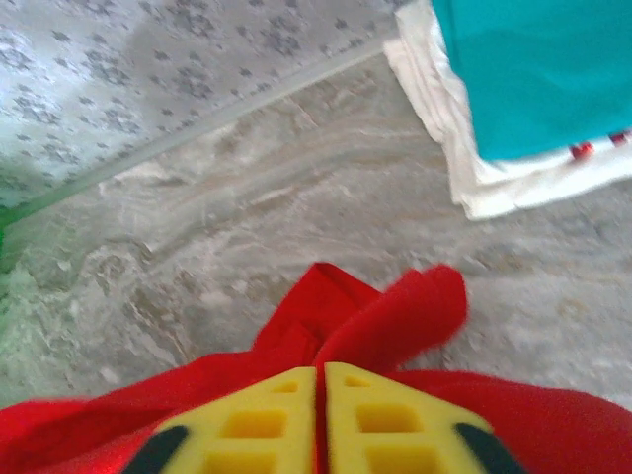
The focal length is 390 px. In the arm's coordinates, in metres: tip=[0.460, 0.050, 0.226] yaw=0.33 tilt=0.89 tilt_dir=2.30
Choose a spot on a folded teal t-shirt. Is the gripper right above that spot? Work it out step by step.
Folded teal t-shirt: pixel (543, 70)
Spot straight below the gripper: (450, 378)
Offset right in the image ≈ 0.091 m
Offset up in the image ≈ 0.185 m
Image right, in the arm's axes = (cos(yaw), sin(yaw)) = (cos(0.33), sin(0.33)) = (0.946, 0.324)
Image up, in the arm's axes = (-sin(yaw), cos(yaw)) = (-0.324, 0.946)
Move = offset right · image right + offset up · image up = 0.091 · (0.946, 0.324) + 0.185 · (-0.324, 0.946) = (0.026, 0.204) m
New position = tip + move = (0.460, 0.050) + (0.026, 0.204) = (0.486, 0.254) m
Distance to move = √(0.026² + 0.204²) = 0.206 m
Lined up (within 0.02 m)? 0.206 ≥ 0.02, so no
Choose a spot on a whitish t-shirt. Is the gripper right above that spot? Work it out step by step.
Whitish t-shirt: pixel (445, 109)
Spot straight below the gripper: (450, 378)
Offset right in the image ≈ 0.027 m
Offset up in the image ≈ 0.197 m
Image right, in the arm's axes = (cos(yaw), sin(yaw)) = (cos(0.33), sin(0.33)) = (0.946, 0.324)
Image up, in the arm's axes = (-sin(yaw), cos(yaw)) = (-0.324, 0.946)
Move = offset right · image right + offset up · image up = 0.027 · (0.946, 0.324) + 0.197 · (-0.324, 0.946) = (-0.038, 0.195) m
New position = tip + move = (0.460, 0.050) + (-0.038, 0.195) = (0.422, 0.245) m
Distance to move = √((-0.038)² + 0.195²) = 0.199 m
Lined up (within 0.02 m)? 0.199 ≥ 0.02, so no
